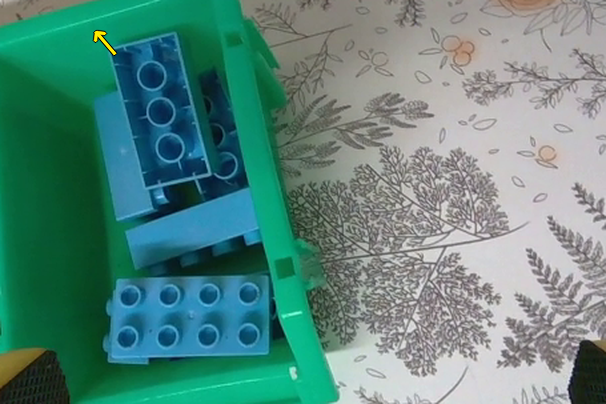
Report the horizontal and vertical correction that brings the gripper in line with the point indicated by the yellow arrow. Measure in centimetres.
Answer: Needs 9.1 cm left and 3.2 cm up to point at the point indicated by the yellow arrow.
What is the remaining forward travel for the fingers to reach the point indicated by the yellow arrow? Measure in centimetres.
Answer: 15.5 cm or so.
